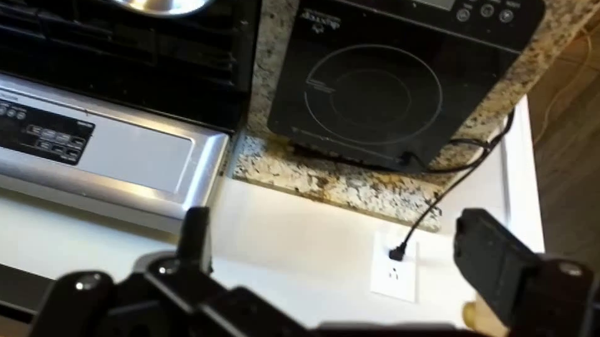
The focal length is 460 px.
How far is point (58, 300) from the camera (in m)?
0.10
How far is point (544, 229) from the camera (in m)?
2.56
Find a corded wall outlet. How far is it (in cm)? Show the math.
Position in the image: (392, 284)
Endpoints: (372, 265), (416, 267)
Size in pixels = √((416 - 372)² + (267 - 265)²) = 44 px
Physical size ≈ 8.4 cm
Depth = focal length × physical size / size in pixels = 460 × 8.4 / 44 = 87.8 cm
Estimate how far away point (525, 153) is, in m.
1.02
